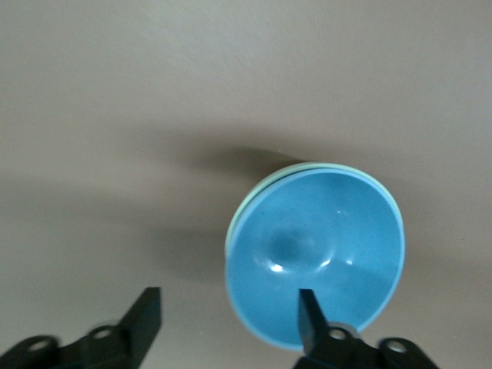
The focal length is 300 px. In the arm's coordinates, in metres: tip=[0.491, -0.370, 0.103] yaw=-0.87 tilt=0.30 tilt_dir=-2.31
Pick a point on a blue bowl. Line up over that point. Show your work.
Blue bowl: at (323, 246)
Going straight down, the gripper lands at: (230, 236)
Gap right in the image ≈ 0.081 m
Gap up in the image ≈ -0.031 m
Image right, in the arm's axes = (cos(yaw), sin(yaw)) = (cos(-0.87), sin(-0.87)) = (0.645, -0.764)
Image up, in the arm's axes = (-sin(yaw), cos(yaw)) = (0.764, 0.645)
Move = gap right × image right + gap up × image up = 0.081 × (0.645, -0.764) + (-0.031) × (0.764, 0.645) = (0.029, -0.082) m
New position = tip + move = (0.491, -0.370) + (0.029, -0.082) = (0.520, -0.452) m
Length of the move = √(0.029² + (-0.082)²) = 0.087 m
Lined up before moving (within 0.02 m)? 0.087 ≥ 0.02, so no
